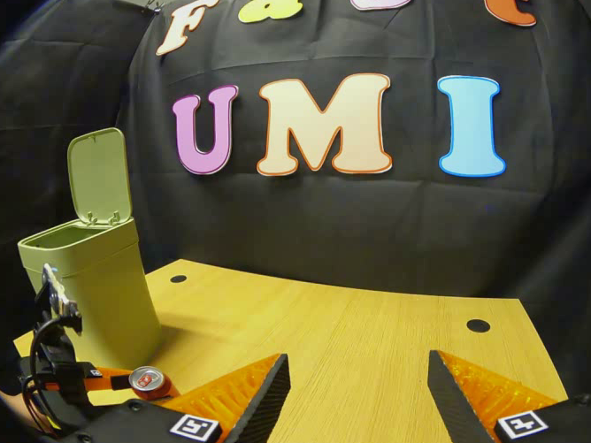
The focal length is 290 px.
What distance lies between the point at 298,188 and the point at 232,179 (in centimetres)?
21.8

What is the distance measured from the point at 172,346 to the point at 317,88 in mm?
770

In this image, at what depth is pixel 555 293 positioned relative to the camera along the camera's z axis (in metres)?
0.491

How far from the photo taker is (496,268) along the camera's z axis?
0.563m

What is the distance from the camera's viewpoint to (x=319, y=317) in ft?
1.938

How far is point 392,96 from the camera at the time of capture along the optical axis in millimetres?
599

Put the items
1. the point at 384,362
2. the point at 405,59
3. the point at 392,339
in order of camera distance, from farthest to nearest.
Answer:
the point at 405,59 > the point at 392,339 > the point at 384,362

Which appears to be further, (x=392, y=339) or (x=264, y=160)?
(x=264, y=160)

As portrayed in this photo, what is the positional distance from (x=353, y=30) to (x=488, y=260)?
0.799 metres

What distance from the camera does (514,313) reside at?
474 millimetres

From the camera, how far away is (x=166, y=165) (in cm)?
92.6

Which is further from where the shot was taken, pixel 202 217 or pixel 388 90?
pixel 202 217

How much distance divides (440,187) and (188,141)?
2.562 ft

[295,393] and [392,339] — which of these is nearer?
[295,393]

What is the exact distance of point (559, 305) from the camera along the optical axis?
0.487 meters

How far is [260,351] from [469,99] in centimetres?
78.3

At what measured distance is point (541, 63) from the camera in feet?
1.334

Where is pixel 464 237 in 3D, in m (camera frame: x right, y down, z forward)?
(0.402, 0.042, 0.588)

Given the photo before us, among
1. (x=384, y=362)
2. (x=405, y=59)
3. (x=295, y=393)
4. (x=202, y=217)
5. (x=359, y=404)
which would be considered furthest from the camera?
(x=202, y=217)

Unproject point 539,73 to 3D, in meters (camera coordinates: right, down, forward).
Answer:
(0.589, -0.460, 0.419)

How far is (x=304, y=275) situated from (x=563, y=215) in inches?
29.00

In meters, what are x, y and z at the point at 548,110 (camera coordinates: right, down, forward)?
(0.600, -0.336, 0.430)

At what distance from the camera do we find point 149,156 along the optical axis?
961 mm
